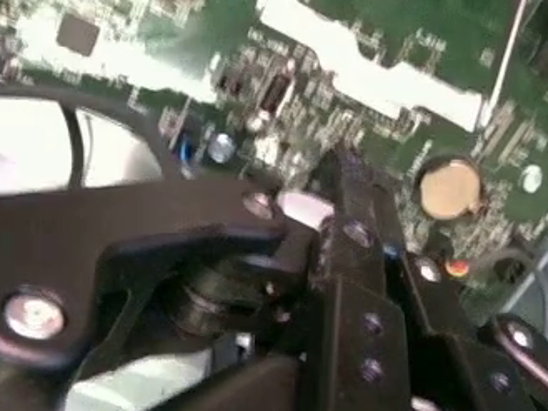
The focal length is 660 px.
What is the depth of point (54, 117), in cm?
21.5
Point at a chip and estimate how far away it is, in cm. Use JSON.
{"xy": [77, 34], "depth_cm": 19.1}
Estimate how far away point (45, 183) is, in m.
0.227
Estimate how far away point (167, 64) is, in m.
0.197
